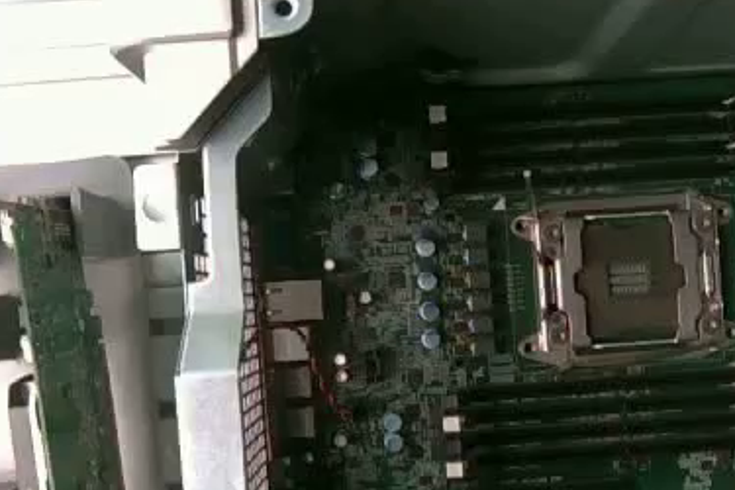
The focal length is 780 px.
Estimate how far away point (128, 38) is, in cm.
20.6
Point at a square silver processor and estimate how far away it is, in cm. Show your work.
Location: (632, 293)
Endpoints: (537, 288), (719, 271)
Size in the image = sqrt((719 - 537)^2 + (288 - 271)^2) = 183 px
Physical size ≈ 8.4 cm
Depth = focal length * physical size / size in the image = 780 * 8.4 / 183 = 35.8 cm
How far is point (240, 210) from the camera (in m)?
0.221
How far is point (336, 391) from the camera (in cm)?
35.0
